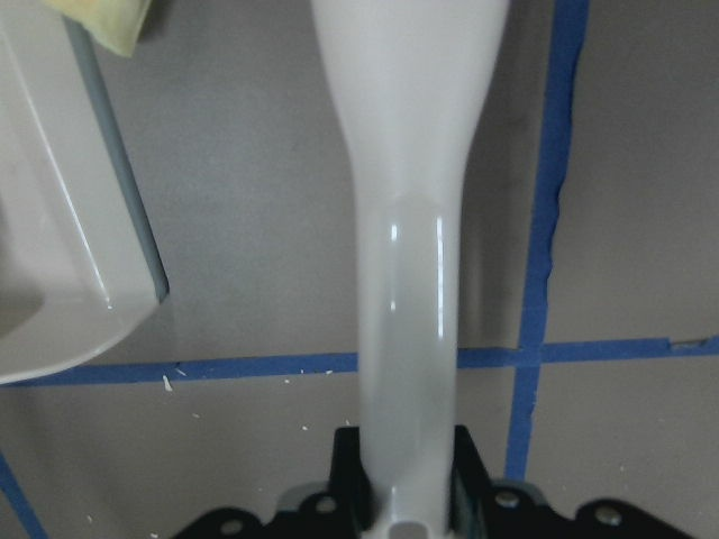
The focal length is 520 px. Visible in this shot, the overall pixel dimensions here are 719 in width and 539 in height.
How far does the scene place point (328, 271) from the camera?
190 mm

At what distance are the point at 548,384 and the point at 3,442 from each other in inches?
9.52

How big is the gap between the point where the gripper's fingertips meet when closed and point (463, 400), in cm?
6.7

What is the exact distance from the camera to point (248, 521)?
0.351ft

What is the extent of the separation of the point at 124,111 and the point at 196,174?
0.093 feet

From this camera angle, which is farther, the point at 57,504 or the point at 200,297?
the point at 57,504

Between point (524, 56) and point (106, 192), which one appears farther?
point (106, 192)

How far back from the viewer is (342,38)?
0.105 meters

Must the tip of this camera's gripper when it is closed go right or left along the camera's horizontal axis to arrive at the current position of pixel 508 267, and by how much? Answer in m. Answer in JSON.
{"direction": "right", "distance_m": 0.041}

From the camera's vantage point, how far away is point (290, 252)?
0.187m

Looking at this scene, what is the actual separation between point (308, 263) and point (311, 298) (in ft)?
0.048

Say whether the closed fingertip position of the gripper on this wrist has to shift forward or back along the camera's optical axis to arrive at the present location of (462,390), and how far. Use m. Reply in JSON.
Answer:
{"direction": "forward", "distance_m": 0.057}

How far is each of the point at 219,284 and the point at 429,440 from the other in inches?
4.10

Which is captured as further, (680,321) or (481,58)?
(680,321)

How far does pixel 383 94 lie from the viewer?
105 mm

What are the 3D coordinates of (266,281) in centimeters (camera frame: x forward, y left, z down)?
(19.3, 3.5, 0.4)

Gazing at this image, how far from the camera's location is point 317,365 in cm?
21.1

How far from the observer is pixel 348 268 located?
0.190m

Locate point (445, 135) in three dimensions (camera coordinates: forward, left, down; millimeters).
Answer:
(107, -17, -28)

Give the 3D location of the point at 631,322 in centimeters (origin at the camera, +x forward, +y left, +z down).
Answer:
(20.0, -10.4, 2.0)

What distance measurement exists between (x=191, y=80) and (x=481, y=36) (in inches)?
3.72

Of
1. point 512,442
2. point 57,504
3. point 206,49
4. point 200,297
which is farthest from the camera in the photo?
point 57,504

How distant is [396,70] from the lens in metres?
0.103

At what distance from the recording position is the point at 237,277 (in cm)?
19.2

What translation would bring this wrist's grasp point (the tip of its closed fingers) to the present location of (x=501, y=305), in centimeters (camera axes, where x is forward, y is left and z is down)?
(3.7, -4.1, -4.5)

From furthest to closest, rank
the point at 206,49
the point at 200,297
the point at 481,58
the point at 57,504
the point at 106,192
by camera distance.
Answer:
the point at 57,504
the point at 200,297
the point at 106,192
the point at 206,49
the point at 481,58

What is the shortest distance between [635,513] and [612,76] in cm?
12.2
